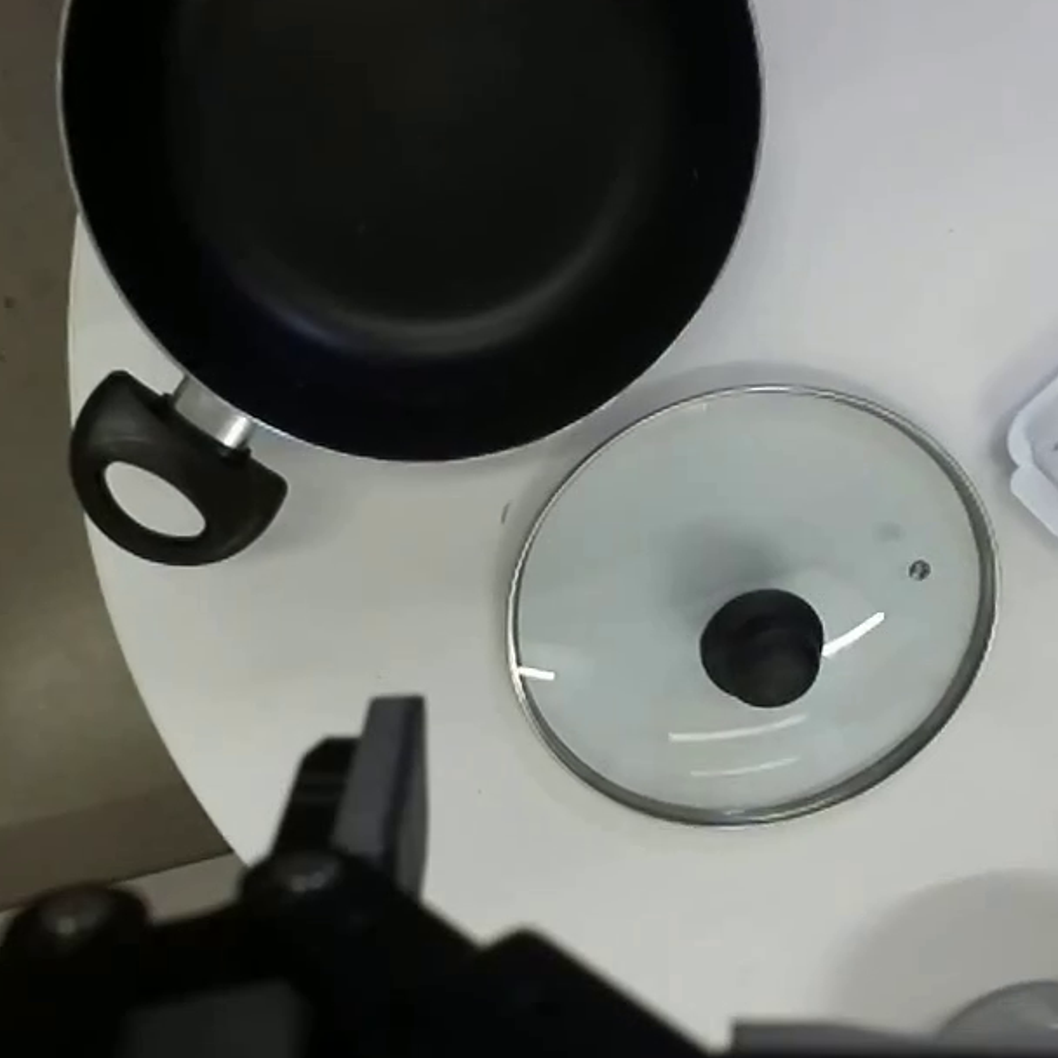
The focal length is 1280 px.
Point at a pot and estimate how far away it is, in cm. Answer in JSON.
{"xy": [406, 181], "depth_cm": 55.7}
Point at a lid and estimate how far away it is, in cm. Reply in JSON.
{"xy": [632, 549], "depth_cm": 63.1}
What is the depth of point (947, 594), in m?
0.646
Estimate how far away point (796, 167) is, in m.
0.561
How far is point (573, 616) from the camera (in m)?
0.646
